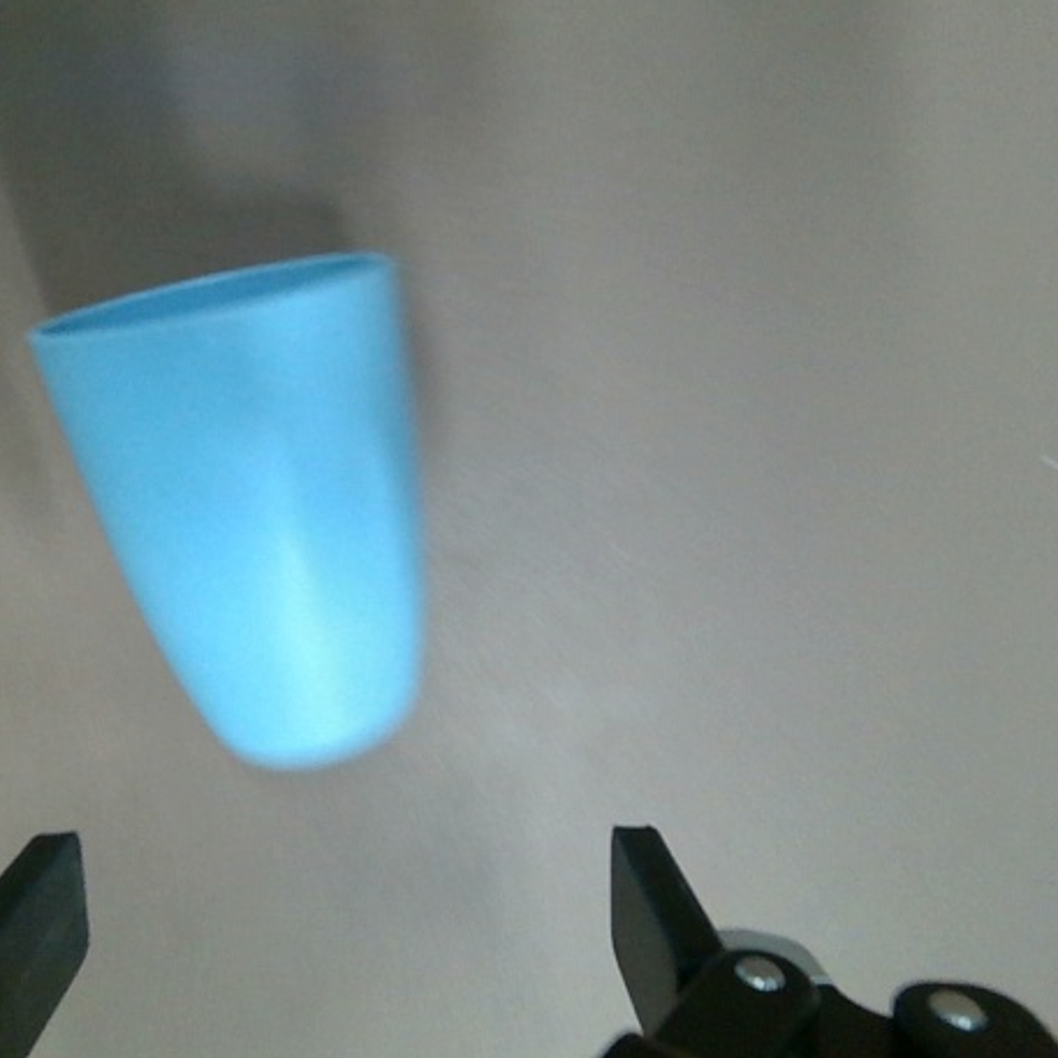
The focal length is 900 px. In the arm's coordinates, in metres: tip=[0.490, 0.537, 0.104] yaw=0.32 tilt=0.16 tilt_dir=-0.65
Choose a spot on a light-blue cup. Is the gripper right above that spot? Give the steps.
Light-blue cup: pixel (234, 408)
Spot straight below the gripper: (343, 750)
Offset right in the image ≈ -0.018 m
Offset up in the image ≈ 0.078 m
Image right, in the arm's axes = (cos(yaw), sin(yaw)) = (cos(0.32), sin(0.32)) = (0.949, 0.315)
Image up, in the arm's axes = (-sin(yaw), cos(yaw)) = (-0.315, 0.949)
Move = offset right × image right + offset up × image up = -0.018 × (0.949, 0.315) + 0.078 × (-0.315, 0.949) = (-0.042, 0.068) m
Goal = tip + move = (0.490, 0.537) + (-0.042, 0.068) = (0.448, 0.605) m
Distance to move = √((-0.042)² + 0.068²) = 0.080 m
Lined up (within 0.02 m)? 0.080 ≥ 0.02, so no
